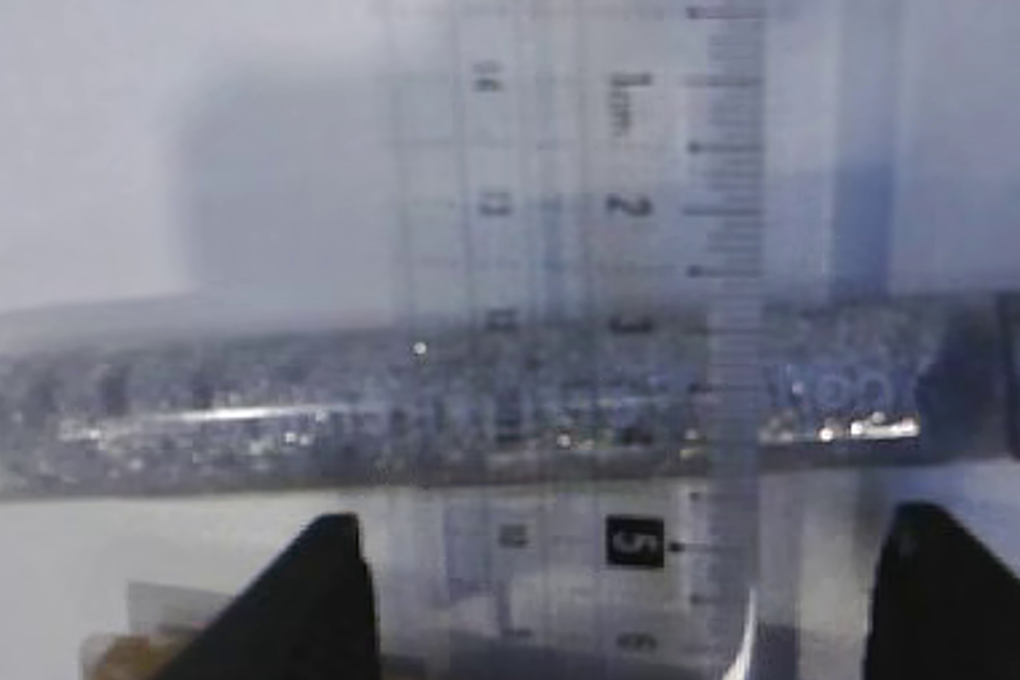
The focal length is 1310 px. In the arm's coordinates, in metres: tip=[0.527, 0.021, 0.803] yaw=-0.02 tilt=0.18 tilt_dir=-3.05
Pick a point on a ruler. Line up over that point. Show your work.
Ruler: pixel (601, 215)
Going straight down, the gripper lands at: (615, 540)
Error right in the image ≈ -0.003 m
Error up in the image ≈ 0.030 m
Image right, in the arm's axes = (cos(yaw), sin(yaw)) = (cos(-0.02), sin(-0.02)) = (1.000, -0.020)
Image up, in the arm's axes = (-sin(yaw), cos(yaw)) = (0.020, 1.000)
Move = error right × image right + error up × image up = -0.003 × (1.000, -0.020) + 0.030 × (0.020, 1.000) = (-0.002, 0.030) m
Goal = tip + move = (0.527, 0.021) + (-0.002, 0.030) = (0.525, 0.051) m
Distance to move = √((-0.002)² + 0.030²) = 0.030 m
Lined up before the move (within 0.02 m)? 0.030 ≥ 0.02, so no
